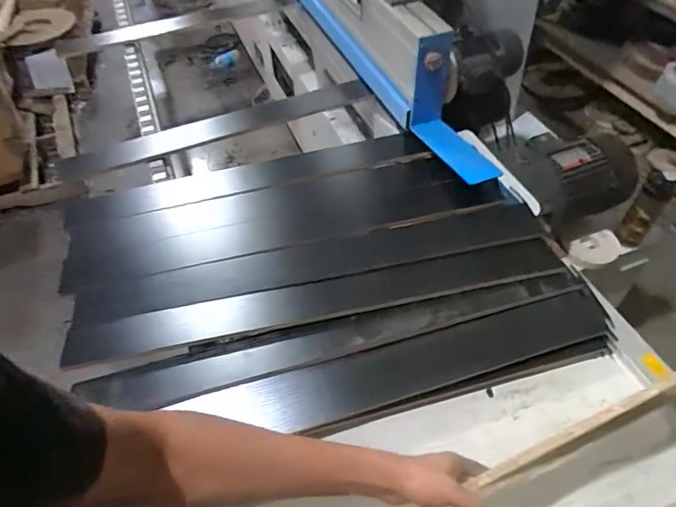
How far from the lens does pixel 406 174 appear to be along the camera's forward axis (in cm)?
105.3

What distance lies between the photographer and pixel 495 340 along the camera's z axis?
802 millimetres

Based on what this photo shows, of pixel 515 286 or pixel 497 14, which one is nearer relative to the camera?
pixel 515 286

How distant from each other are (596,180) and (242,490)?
107.5cm

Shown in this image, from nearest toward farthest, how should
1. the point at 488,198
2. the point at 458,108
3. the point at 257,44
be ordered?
the point at 488,198 < the point at 458,108 < the point at 257,44

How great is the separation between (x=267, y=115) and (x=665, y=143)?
1889 millimetres

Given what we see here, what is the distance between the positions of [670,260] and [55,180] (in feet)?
8.850

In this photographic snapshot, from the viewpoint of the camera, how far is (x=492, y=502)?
70.7cm

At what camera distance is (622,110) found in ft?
7.546

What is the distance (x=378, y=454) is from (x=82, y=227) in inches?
30.98

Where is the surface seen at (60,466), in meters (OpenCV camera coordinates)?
(-0.224, 0.172, 0.388)

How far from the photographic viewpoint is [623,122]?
231.0 centimetres

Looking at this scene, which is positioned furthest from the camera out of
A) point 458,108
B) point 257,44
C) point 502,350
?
point 257,44

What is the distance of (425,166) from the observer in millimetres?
1061

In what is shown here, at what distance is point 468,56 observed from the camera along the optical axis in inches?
44.79

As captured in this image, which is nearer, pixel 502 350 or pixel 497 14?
pixel 502 350

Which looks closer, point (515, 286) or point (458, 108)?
point (515, 286)

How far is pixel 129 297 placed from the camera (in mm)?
889

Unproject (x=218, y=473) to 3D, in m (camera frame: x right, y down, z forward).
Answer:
(-0.126, 0.231, 0.504)

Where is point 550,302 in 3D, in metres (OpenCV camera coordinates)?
(0.373, 0.087, 0.844)

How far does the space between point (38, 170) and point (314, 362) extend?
86.87 inches

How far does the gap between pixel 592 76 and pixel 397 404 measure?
88.55 inches

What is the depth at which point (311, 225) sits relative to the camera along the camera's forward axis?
3.185ft
